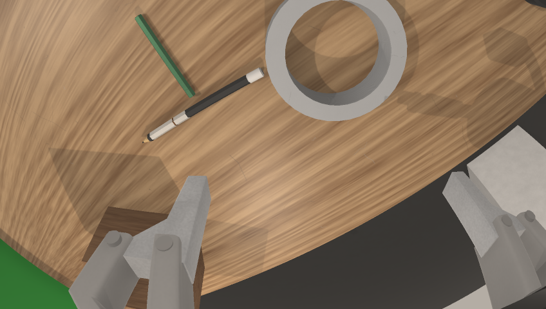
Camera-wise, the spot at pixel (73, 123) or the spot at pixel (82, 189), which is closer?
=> the spot at pixel (73, 123)
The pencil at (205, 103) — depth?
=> 8.0 inches
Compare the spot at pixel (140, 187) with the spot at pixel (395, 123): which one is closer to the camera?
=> the spot at pixel (395, 123)
